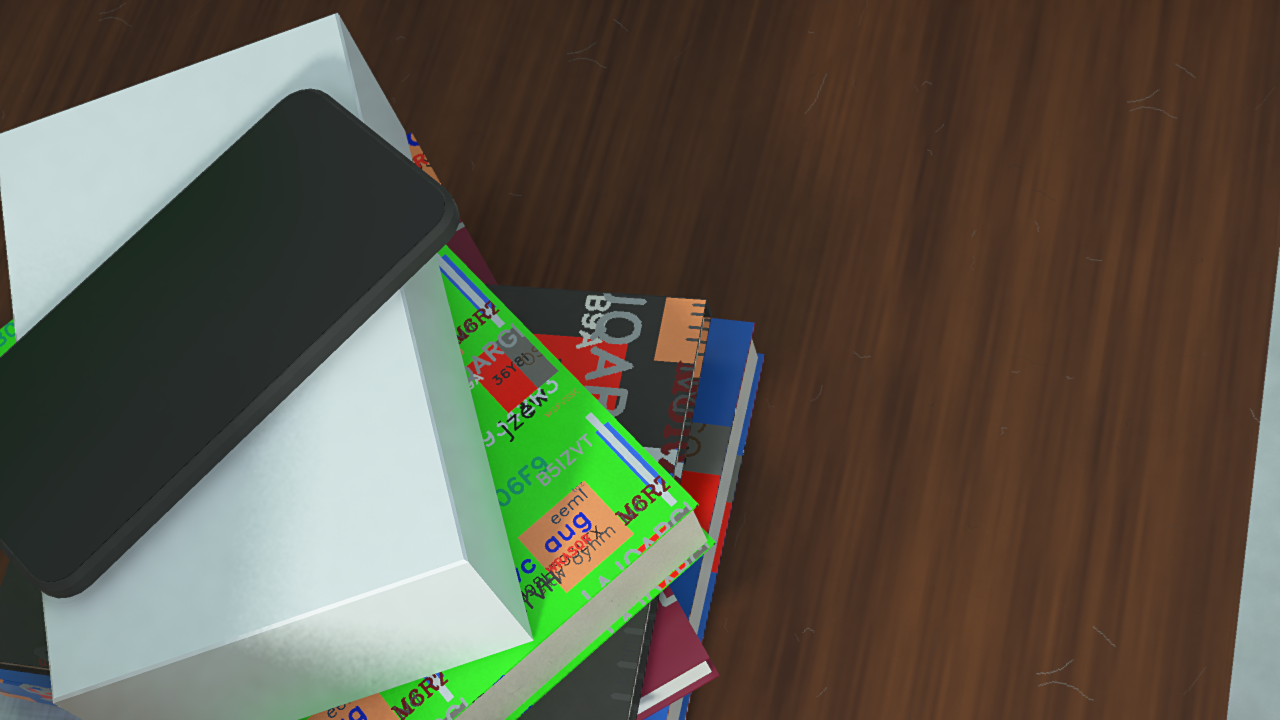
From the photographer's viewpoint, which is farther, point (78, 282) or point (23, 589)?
point (23, 589)

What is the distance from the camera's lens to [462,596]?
43.6cm

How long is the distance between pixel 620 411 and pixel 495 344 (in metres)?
0.04

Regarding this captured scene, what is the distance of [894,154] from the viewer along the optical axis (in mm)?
623

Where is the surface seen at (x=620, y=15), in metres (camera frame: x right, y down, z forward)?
(-0.008, -0.134, 0.677)

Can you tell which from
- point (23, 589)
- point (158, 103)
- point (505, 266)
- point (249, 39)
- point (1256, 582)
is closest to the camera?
point (158, 103)

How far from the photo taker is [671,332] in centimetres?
54.4

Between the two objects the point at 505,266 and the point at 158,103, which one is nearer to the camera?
the point at 158,103

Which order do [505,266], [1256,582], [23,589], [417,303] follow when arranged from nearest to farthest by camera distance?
1. [417,303]
2. [23,589]
3. [505,266]
4. [1256,582]

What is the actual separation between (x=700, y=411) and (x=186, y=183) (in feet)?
0.58

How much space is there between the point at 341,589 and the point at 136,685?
58 mm

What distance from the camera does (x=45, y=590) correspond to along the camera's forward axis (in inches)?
16.99

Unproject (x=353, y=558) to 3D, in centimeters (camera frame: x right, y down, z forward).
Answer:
(-7.0, 4.9, 42.6)

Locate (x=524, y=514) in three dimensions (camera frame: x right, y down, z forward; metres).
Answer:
(-0.033, 0.044, 0.492)

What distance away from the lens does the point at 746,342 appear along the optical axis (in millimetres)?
571

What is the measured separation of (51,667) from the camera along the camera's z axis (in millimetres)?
429

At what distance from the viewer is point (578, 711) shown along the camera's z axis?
495 mm

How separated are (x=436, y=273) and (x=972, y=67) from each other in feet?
0.74

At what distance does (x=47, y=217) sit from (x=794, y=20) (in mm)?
294

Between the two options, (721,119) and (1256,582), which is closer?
(721,119)

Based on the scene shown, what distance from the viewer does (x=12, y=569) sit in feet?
1.82

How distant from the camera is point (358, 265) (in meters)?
0.46
